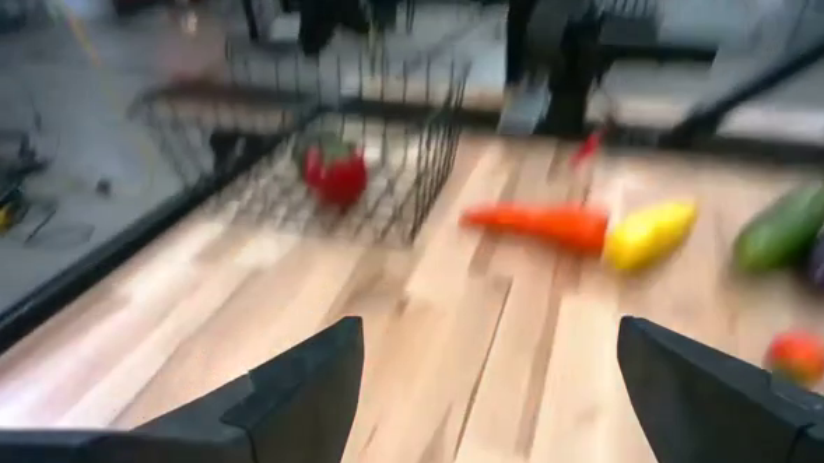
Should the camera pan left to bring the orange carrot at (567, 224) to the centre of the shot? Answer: No
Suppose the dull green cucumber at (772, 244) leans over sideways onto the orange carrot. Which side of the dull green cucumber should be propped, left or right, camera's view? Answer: Left
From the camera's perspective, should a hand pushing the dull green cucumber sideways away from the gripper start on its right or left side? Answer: Left
